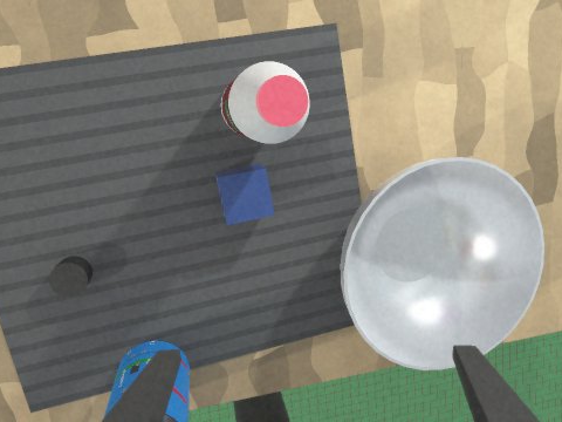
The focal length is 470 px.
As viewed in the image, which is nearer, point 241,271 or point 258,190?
point 258,190

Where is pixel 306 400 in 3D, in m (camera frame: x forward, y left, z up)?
(1.370, -0.074, -0.550)

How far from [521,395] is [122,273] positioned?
1.528m

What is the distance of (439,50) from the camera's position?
1.510 feet

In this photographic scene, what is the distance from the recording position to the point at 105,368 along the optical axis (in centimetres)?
46.1

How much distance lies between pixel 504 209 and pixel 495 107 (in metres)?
0.112

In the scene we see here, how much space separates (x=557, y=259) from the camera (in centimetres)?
53.3

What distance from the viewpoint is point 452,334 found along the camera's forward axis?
0.469 meters

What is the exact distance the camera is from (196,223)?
1.475 feet

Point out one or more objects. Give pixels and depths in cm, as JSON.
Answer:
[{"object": "bowl", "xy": [441, 261], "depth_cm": 49.9}, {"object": "cube", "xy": [245, 194], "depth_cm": 40.9}, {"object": "bottle", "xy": [272, 103], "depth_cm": 27.9}, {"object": "cap", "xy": [70, 276], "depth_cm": 41.8}, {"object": "can", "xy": [137, 362], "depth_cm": 42.1}]

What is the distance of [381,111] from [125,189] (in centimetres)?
25.2

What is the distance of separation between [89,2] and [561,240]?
1.777ft

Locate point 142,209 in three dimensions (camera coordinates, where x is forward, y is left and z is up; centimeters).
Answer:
(43.8, 12.6, 0.2)

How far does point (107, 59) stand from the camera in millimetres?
410

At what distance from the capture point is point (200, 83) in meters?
0.426

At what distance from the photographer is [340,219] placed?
47.4 centimetres
